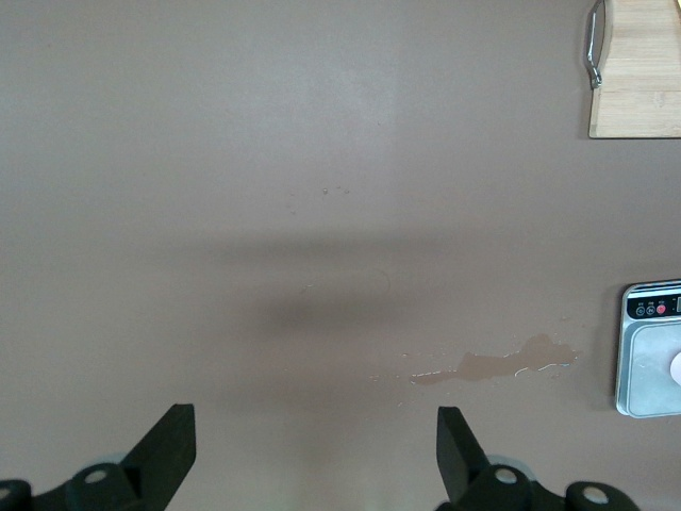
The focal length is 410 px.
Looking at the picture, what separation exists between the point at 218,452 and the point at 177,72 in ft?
1.730

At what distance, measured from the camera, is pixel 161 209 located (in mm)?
526

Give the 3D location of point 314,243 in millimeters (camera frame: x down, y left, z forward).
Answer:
(-22, 39, 545)

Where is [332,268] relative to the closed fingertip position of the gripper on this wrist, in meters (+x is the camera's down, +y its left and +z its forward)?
(-0.051, 0.005, 0.390)

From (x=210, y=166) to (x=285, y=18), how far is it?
0.645 ft

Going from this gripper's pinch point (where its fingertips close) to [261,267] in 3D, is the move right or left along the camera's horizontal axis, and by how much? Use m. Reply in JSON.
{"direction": "left", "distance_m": 0.100}

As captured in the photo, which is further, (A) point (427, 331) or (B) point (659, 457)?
(B) point (659, 457)

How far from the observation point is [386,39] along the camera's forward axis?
1.606 ft

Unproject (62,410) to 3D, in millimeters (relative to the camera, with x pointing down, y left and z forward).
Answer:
(216, 404, 587)

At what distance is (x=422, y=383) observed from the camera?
601mm

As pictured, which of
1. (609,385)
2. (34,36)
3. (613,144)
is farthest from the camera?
(609,385)

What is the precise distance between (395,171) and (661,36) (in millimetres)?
357

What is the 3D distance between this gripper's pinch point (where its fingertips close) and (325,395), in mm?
455

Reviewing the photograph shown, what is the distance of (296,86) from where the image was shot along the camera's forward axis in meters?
0.498

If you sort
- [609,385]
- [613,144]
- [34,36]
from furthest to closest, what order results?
[609,385]
[613,144]
[34,36]

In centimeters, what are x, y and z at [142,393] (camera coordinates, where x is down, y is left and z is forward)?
(19.0, 28.8, 58.6)

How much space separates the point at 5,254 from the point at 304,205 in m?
0.394

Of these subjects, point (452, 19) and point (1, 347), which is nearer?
point (452, 19)

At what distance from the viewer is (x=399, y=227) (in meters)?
0.545

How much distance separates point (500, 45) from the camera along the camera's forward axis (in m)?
0.496

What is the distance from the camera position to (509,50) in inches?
19.62

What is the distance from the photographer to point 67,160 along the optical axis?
507mm

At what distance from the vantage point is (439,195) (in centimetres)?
53.7

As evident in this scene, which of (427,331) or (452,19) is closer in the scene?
(452,19)

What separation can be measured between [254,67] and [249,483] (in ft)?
1.941

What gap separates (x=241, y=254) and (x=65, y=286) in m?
0.239

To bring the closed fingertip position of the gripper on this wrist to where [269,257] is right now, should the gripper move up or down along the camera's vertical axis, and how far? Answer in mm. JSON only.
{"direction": "up", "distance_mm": 66}
